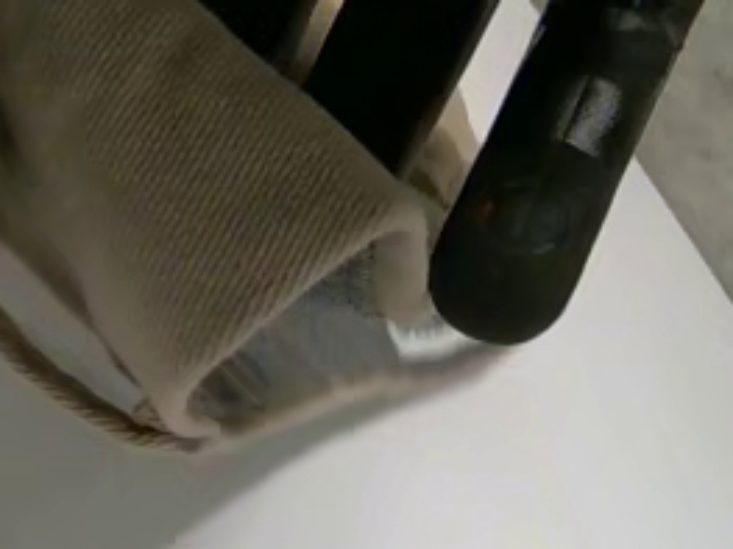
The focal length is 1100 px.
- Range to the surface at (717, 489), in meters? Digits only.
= 0.513
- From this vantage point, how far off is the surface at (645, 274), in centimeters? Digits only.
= 59.6
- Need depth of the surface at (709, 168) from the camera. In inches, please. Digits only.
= 26.9
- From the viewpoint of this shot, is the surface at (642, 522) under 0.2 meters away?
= No
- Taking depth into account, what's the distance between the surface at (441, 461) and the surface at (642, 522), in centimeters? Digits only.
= 12.1
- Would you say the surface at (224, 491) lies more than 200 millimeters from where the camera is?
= Yes
